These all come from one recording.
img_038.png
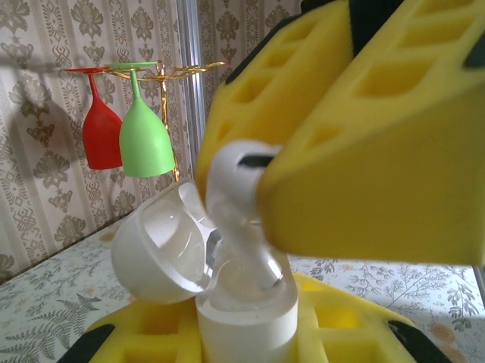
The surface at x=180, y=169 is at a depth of 35.2 in.
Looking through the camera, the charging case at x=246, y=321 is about 2.0 in away.
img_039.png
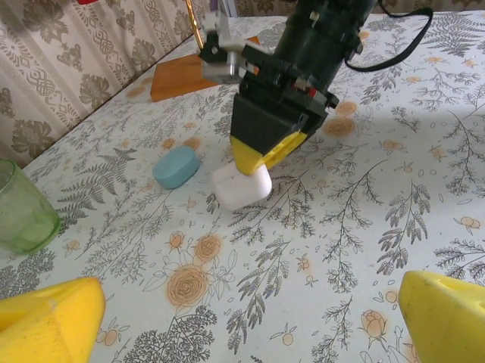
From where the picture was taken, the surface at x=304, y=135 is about 10.9 in away.
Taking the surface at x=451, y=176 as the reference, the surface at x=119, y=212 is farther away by 2.9 in.
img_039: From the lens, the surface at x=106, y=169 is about 16.9 in away.
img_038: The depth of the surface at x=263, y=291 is 2.3 in.
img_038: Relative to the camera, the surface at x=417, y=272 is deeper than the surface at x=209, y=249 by 16.9 in.
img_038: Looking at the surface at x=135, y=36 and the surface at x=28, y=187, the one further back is the surface at x=135, y=36.
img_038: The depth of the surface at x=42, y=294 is 18.5 in.
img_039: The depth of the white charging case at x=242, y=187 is 11.0 in.
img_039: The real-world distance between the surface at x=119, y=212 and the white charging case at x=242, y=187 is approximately 7.0 in.
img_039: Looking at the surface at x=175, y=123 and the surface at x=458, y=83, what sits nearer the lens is the surface at x=458, y=83.
